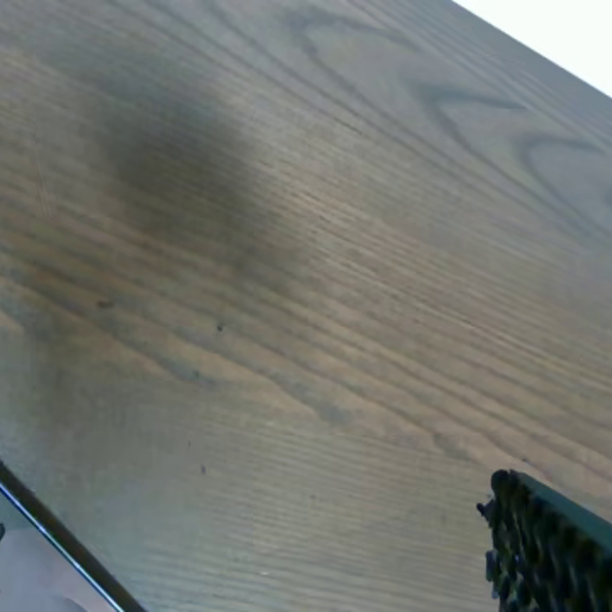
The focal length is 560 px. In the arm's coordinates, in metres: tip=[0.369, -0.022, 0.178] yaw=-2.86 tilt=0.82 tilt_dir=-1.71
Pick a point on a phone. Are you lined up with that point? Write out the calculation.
Phone: pixel (51, 577)
Where the gripper would land, going straight down: (98, 477)
Error right in the image ≈ -0.017 m
Error up in the image ≈ -0.042 m
Image right, in the arm's axes = (cos(yaw), sin(yaw)) = (cos(-2.86), sin(-2.86)) = (-0.961, -0.278)
Image up, in the arm's axes = (-sin(yaw), cos(yaw)) = (0.278, -0.961)
Move = error right × image right + error up × image up = -0.017 × (-0.961, -0.278) + (-0.042) × (0.278, -0.961) = (0.005, 0.045) m
Goal = tip + move = (0.369, -0.022) + (0.005, 0.045) = (0.374, 0.023) m
Distance to move = √(0.005² + 0.045²) = 0.045 m
Lined up (within 0.02 m)? 0.045 ≥ 0.02, so no
